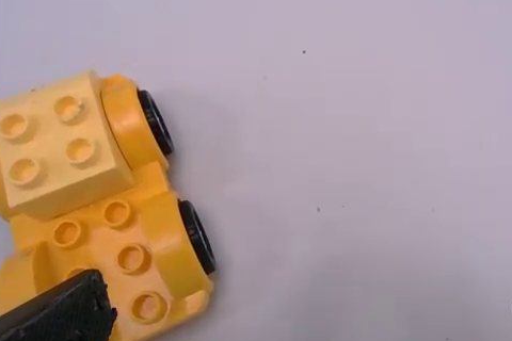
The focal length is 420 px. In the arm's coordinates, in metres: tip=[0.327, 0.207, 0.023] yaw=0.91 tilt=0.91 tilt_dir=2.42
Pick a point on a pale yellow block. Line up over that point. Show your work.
Pale yellow block: pixel (63, 162)
Going straight down, the gripper lands at: (300, 310)
Error right in the picture ≈ -0.074 m
Error up in the picture ≈ 0.039 m
Picture right, in the arm's axes = (cos(yaw), sin(yaw)) = (cos(0.91), sin(0.91)) = (0.614, 0.790)
Picture up, in the arm's axes = (-sin(yaw), cos(yaw)) = (-0.790, 0.614)
Move = error right · picture right + error up · picture up = -0.074 · (0.614, 0.790) + 0.039 · (-0.790, 0.614) = (-0.076, -0.035) m
New position = tip + move = (0.327, 0.207) + (-0.076, -0.035) = (0.251, 0.172) m
Distance to move = √((-0.076)² + (-0.035)²) = 0.084 m
Already lined up (within 0.02 m)? 0.084 ≥ 0.02, so no
